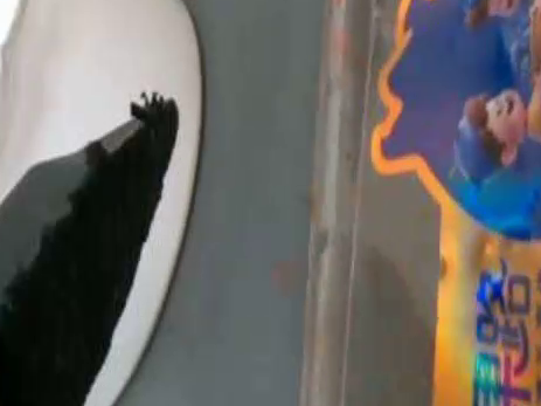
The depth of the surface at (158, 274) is 27.7 centimeters.
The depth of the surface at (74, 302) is 9.6 centimeters.
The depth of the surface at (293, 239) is 22.4 centimeters.
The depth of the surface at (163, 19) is 28.9 centimeters.
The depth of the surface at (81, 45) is 24.3 centimeters.
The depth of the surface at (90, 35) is 24.7 centimeters.
